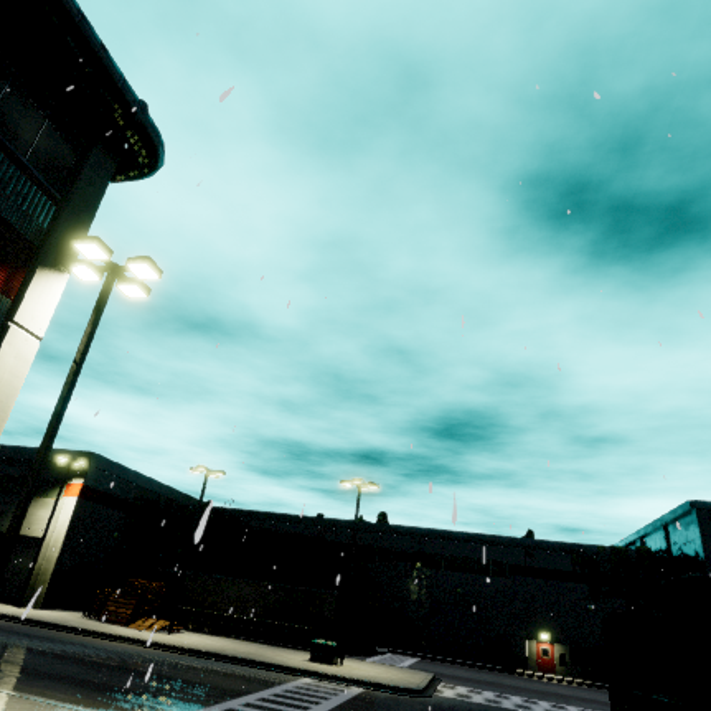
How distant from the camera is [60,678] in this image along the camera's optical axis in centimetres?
1687

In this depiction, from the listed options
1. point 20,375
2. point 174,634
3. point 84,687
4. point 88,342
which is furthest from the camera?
point 174,634

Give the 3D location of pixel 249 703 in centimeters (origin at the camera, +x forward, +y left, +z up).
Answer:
(1770, 351, -1121)

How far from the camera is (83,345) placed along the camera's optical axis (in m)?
12.3

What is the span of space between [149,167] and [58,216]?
3.44 metres

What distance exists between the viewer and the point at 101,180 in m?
13.6

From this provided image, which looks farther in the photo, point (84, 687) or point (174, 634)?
point (174, 634)

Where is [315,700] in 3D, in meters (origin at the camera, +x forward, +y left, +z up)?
(20.17, 1.55, -12.58)

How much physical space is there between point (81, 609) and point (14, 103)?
133ft

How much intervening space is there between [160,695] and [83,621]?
20.3 meters

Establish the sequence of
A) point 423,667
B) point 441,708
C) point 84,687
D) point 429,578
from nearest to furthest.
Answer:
point 84,687, point 441,708, point 423,667, point 429,578

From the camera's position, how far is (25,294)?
37.4 feet

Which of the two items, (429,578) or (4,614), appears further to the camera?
(429,578)

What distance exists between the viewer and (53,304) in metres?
12.2

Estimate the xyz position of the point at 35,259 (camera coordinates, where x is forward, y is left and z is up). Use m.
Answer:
(11.78, 7.46, 2.27)

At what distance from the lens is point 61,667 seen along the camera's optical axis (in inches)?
740

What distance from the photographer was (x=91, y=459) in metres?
40.4

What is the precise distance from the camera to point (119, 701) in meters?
15.1

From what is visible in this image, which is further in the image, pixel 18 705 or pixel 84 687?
pixel 84 687

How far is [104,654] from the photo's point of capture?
23250 mm

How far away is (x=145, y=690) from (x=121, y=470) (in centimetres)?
2974

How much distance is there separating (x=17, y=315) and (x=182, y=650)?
74.2ft

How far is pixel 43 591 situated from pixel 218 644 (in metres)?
14.4
